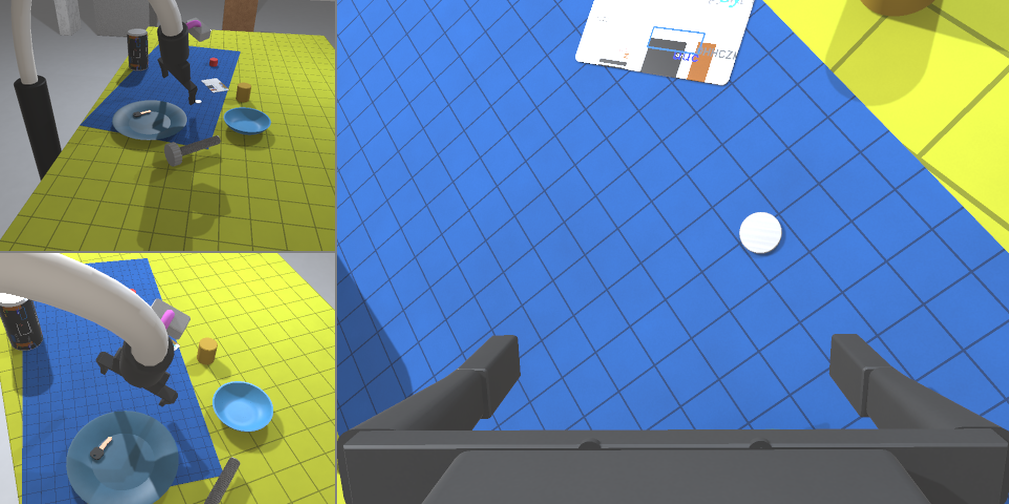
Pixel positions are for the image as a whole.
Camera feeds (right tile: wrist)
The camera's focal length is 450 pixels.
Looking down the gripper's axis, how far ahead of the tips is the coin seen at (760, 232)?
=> 4.8 cm.
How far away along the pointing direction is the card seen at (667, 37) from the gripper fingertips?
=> 9.5 cm.
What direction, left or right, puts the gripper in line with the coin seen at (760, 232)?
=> Right.
